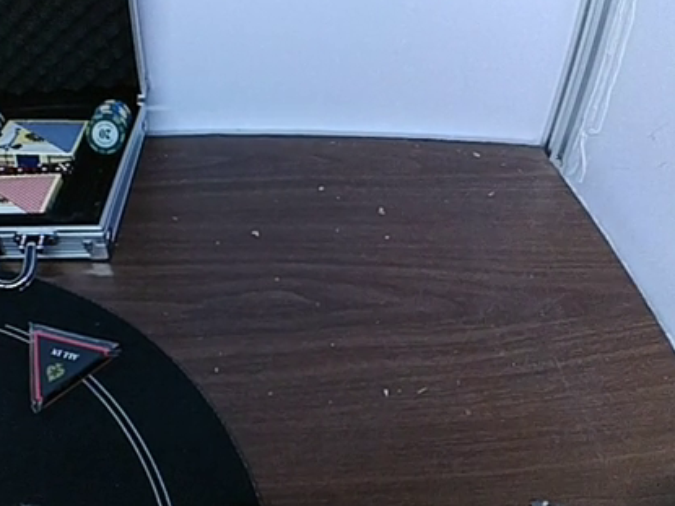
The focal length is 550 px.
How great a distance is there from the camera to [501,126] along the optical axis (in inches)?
24.53

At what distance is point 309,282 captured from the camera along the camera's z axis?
40.2 centimetres

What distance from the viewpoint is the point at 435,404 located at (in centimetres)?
33.3

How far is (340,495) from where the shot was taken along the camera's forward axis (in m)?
0.281

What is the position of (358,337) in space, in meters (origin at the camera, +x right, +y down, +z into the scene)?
(0.014, 0.057, 0.368)

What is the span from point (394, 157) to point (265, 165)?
0.131 m

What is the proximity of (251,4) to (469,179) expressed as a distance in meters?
0.274

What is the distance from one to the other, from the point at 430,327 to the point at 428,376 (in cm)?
4.3

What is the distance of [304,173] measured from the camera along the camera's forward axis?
0.512 meters

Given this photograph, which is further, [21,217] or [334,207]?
[334,207]

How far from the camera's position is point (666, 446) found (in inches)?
12.55

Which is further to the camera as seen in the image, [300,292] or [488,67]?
[488,67]

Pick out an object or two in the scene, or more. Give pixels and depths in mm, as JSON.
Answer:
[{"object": "triangle marker", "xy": [65, 357], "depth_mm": 316}, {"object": "open case", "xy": [28, 80], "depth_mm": 485}]

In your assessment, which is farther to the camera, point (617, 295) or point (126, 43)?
point (126, 43)

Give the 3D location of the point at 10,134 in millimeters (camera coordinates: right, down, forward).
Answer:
(-320, -119, 468)

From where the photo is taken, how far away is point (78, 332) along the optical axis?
0.335 meters

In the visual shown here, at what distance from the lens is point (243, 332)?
1.182 ft

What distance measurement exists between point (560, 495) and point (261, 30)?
0.475 metres
